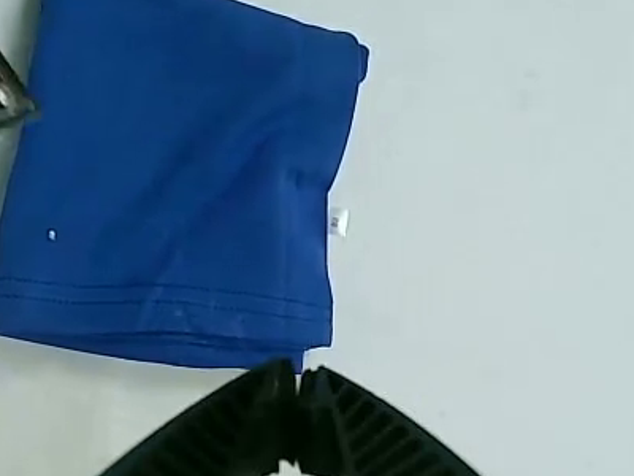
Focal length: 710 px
farther object (the surface at <187, 78> | the surface at <5, 281>): The surface at <187, 78>.
farther object (the blue shirt at pixel <178, 211> | the surface at <539, 391>): The surface at <539, 391>.
farther object (the surface at <29, 211> | the surface at <492, 316>): The surface at <492, 316>.
farther object (the surface at <54, 188> | the surface at <519, 345>): The surface at <519, 345>.
the surface at <29, 211> → the blue shirt at pixel <178, 211> length: 5.7 centimeters.
the surface at <539, 391> ↔ the surface at <519, 345> distance: 2.9 centimeters.
direct distance the surface at <187, 78>–the surface at <54, 188>: 7.5 centimeters.
